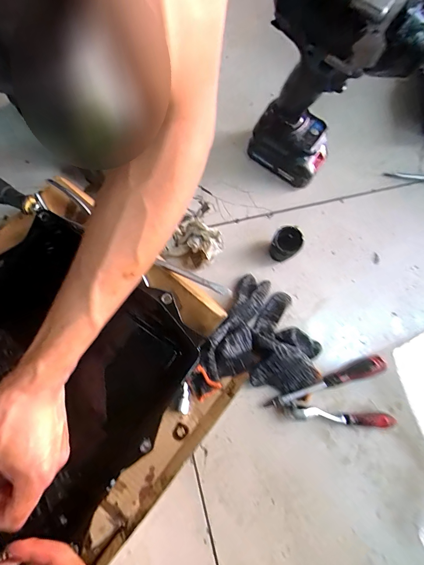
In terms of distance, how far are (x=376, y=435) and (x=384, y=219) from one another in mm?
291

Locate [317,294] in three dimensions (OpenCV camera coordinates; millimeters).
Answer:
(149, 16, 444)

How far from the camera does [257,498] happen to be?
384mm

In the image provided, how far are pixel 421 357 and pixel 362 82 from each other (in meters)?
0.408

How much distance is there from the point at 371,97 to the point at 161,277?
1.428 feet

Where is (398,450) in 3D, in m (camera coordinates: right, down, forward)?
(0.234, 0.212, 0.397)

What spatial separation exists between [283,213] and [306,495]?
0.369 metres

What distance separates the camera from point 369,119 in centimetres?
51.6

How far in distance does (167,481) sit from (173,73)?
1.332 ft

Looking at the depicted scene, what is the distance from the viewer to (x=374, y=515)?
381 mm

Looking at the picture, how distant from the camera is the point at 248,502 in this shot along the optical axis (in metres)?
0.383

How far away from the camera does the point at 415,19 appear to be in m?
0.265

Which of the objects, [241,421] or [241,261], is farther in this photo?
[241,261]

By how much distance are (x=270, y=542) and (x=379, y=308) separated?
323 mm

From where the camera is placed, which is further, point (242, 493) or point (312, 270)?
point (312, 270)

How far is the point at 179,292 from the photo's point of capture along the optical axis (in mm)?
401

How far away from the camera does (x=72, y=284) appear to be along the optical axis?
0.264 meters

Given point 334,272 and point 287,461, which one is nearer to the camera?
point 287,461

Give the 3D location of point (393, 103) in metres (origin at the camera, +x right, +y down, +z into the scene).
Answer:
(0.288, -0.285, 0.501)

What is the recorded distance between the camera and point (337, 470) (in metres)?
0.393

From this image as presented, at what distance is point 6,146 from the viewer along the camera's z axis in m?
0.480
